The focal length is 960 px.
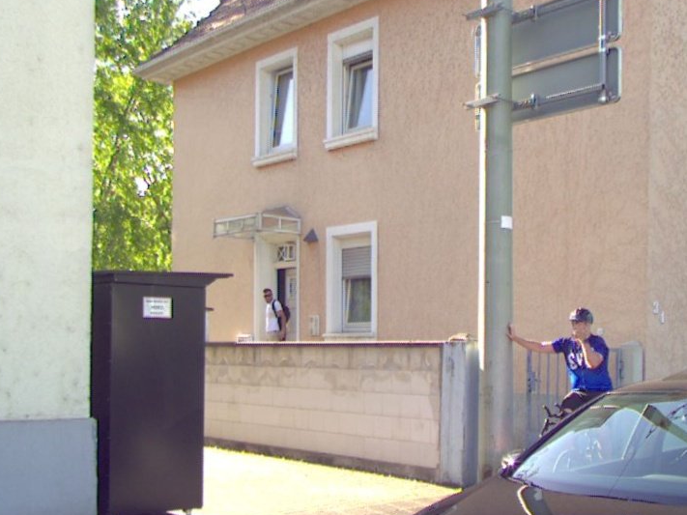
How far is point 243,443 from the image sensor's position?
12.8m

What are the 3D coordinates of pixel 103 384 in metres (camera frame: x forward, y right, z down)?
(7.46, -1.89, 0.96)

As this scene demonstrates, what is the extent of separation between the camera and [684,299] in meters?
12.7

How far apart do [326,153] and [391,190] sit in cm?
193

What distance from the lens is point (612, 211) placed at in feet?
41.7

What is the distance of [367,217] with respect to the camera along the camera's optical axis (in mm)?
16281

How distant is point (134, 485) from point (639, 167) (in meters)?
7.93

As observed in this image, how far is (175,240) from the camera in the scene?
21034 millimetres

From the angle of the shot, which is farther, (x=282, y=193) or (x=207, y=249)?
(x=207, y=249)

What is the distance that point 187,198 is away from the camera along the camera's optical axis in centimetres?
2071

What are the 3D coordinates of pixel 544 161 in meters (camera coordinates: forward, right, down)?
(13.59, 2.79, -1.27)

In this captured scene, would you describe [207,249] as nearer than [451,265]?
No

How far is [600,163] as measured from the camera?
12906mm

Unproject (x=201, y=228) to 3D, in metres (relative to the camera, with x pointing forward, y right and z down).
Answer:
(20.27, -3.00, -0.57)

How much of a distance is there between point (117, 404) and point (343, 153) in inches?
397

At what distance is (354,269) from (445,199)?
251 cm

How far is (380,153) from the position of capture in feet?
53.0

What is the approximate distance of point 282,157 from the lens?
18170mm

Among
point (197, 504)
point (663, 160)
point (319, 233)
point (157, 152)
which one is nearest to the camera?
point (197, 504)

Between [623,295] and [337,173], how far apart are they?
6.08 meters

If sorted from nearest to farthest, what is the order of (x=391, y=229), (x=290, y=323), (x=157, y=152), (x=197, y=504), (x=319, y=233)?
(x=197, y=504) < (x=391, y=229) < (x=319, y=233) < (x=290, y=323) < (x=157, y=152)

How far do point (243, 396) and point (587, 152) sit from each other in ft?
18.4

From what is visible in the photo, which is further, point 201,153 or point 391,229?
point 201,153
